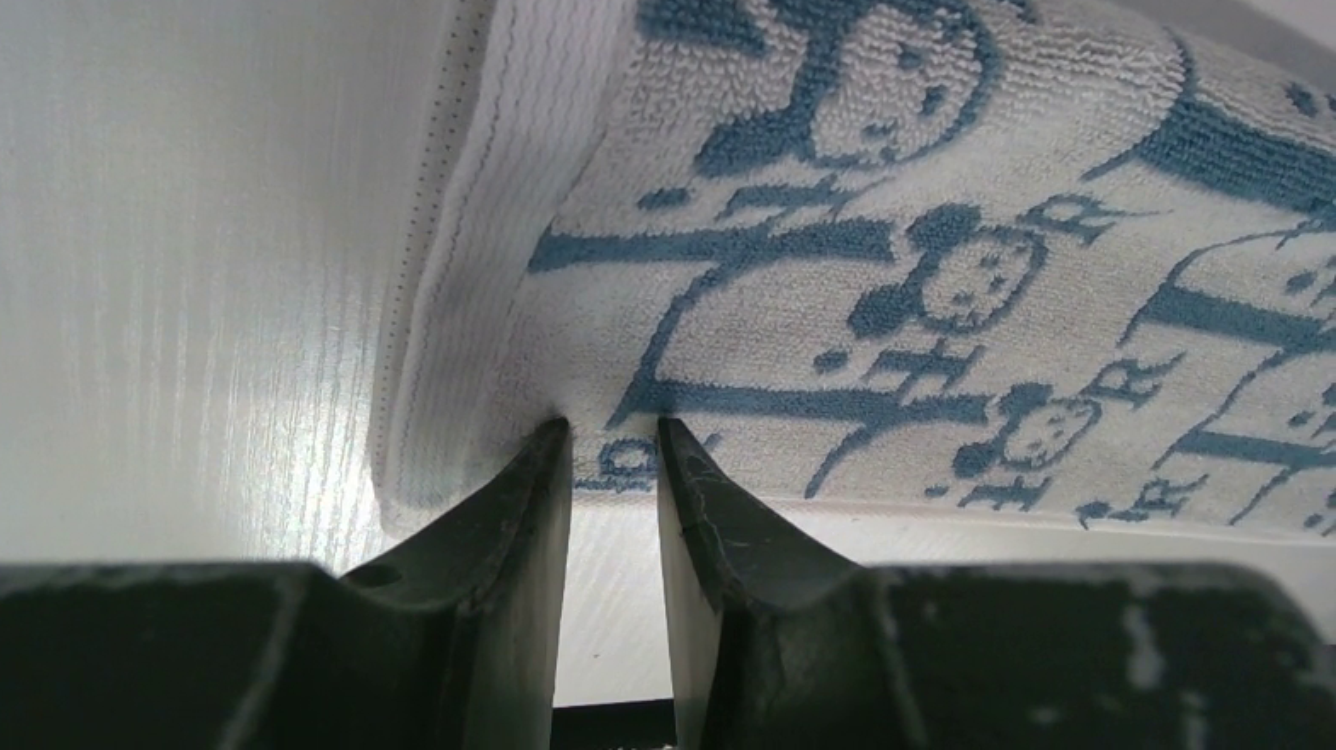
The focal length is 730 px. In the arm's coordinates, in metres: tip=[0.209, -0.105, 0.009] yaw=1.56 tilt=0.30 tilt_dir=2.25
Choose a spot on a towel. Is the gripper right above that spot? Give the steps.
Towel: at (882, 213)
Spot straight below the gripper: (607, 423)
Error right in the picture ≈ 0.051 m
Error up in the picture ≈ 0.045 m
Picture right, in the arm's axes = (cos(yaw), sin(yaw)) = (cos(1.56), sin(1.56)) = (0.011, 1.000)
Picture up, in the arm's axes = (-sin(yaw), cos(yaw)) = (-1.000, 0.011)
Move = error right · picture right + error up · picture up = 0.051 · (0.011, 1.000) + 0.045 · (-1.000, 0.011) = (-0.044, 0.051) m
New position = tip + move = (0.209, -0.105) + (-0.044, 0.051) = (0.165, -0.054) m
Distance to move = √((-0.044)² + 0.051²) = 0.067 m
Lined up (within 0.02 m)? 0.067 ≥ 0.02, so no
